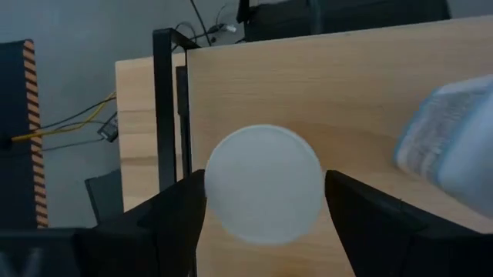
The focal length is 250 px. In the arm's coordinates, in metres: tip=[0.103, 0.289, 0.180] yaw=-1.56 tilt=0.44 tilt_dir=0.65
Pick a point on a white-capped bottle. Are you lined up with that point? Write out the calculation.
White-capped bottle: at (263, 185)
Where the gripper would land: (271, 184)
Gap right in the image ≈ 0.000 m
Gap up in the image ≈ 0.003 m
Image right, in the arm's axes = (cos(yaw), sin(yaw)) = (cos(-1.56), sin(-1.56)) = (0.011, -1.000)
Image up, in the arm's axes = (-sin(yaw), cos(yaw)) = (1.000, 0.011)
Move = gap right * image right + gap up * image up = 0.000 * (0.011, -1.000) + 0.003 * (1.000, 0.011) = (0.003, 0.000) m
Target = tip + move = (0.103, 0.289) + (0.003, 0.000) = (0.106, 0.289) m
Length of the move = sqrt(0.003^2 + 0.000^2) = 0.003 m
Lined up (within 0.02 m)? 0.003 < 0.02, so yes
